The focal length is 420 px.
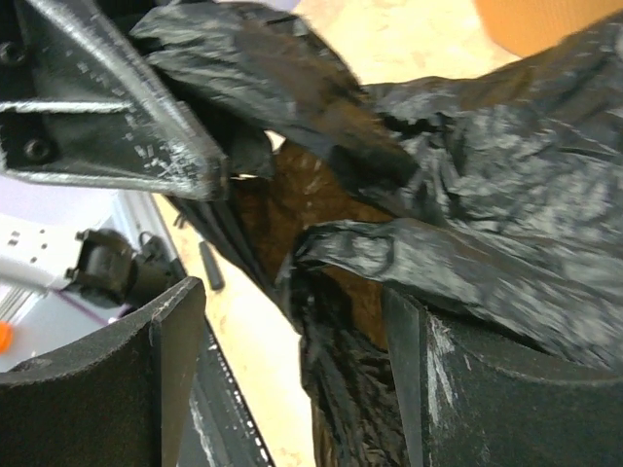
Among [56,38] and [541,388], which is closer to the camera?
[541,388]

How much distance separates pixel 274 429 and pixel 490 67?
44.6cm

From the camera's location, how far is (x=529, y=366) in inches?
2.82

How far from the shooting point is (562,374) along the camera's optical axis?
0.216ft

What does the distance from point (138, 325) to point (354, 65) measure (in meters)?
0.544

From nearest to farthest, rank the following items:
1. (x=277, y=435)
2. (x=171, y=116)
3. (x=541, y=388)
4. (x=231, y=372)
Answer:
1. (x=541, y=388)
2. (x=171, y=116)
3. (x=277, y=435)
4. (x=231, y=372)

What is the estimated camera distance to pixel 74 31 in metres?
0.122

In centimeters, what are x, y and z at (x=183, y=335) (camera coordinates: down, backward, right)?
(2.9, -11.9, -3.7)

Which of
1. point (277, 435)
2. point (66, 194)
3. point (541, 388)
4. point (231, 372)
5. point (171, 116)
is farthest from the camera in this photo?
point (66, 194)

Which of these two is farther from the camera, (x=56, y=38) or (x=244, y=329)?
(x=244, y=329)

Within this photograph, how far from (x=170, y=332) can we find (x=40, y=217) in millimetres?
799

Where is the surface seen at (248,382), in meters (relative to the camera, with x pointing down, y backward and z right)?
(0.171, -0.478, -0.072)

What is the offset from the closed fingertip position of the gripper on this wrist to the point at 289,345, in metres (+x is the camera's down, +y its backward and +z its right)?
(0.096, -0.319, -0.018)

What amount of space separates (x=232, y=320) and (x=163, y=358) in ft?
1.438

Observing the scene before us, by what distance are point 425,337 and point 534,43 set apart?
1.318 feet

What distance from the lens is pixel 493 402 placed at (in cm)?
6.7

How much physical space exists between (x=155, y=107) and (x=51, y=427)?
92 millimetres

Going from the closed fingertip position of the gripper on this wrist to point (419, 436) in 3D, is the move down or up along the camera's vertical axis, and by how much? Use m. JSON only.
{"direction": "down", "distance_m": 0.023}

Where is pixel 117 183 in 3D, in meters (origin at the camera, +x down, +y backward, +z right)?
(-0.017, -0.137, -0.064)

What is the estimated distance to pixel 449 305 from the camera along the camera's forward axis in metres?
0.103

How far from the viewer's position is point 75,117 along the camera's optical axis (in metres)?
0.141

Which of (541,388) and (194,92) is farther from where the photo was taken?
(194,92)

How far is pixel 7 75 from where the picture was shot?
13.3 centimetres

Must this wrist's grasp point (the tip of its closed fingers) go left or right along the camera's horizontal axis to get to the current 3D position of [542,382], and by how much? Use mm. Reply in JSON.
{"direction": "right", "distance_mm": 37}

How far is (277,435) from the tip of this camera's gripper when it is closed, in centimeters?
34.0

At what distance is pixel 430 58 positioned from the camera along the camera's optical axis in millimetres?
505

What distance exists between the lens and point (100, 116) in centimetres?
13.6
